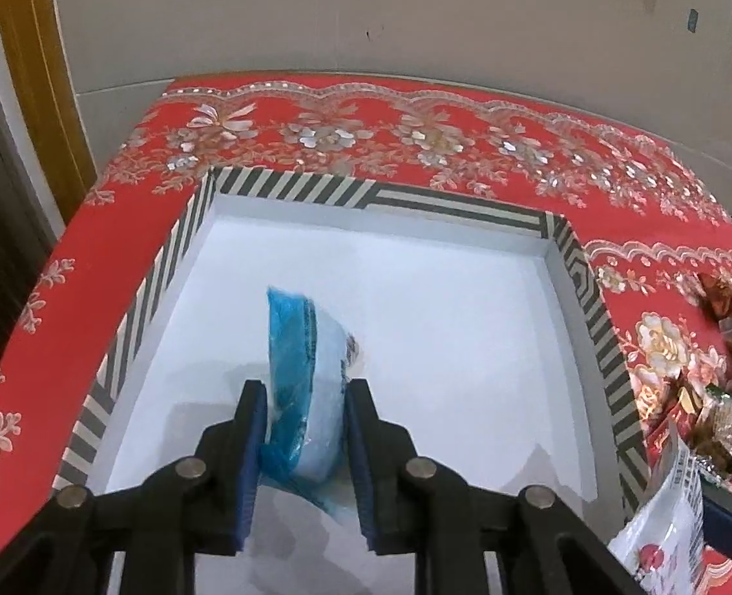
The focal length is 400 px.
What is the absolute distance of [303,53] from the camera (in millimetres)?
433

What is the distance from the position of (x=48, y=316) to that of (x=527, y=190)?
36.4 centimetres

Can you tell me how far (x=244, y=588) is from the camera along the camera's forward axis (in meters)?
0.111

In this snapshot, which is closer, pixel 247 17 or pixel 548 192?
pixel 548 192

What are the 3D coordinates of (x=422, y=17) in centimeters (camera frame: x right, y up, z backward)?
(8.8, 35.7, -41.7)

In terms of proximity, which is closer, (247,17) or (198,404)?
(198,404)

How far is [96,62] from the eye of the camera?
368 mm

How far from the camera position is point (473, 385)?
0.601 feet

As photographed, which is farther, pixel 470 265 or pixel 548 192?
pixel 548 192

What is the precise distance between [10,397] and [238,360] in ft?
0.409

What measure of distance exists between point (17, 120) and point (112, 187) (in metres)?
0.263

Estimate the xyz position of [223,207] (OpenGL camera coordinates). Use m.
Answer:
(-0.087, 0.056, -0.229)

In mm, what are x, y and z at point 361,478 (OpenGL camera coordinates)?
(0, -42, -86)

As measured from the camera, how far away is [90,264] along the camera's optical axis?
0.196 m

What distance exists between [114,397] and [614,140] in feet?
2.124

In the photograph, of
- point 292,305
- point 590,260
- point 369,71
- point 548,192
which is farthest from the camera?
point 369,71

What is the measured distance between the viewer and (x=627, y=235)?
30.5cm

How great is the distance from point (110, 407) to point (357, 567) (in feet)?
0.377

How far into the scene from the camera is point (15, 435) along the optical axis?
12.3 centimetres

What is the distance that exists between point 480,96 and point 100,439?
532 mm

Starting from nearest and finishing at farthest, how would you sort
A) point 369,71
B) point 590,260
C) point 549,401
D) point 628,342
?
point 549,401 < point 628,342 < point 590,260 < point 369,71

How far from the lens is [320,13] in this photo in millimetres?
397

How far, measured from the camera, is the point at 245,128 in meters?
0.321
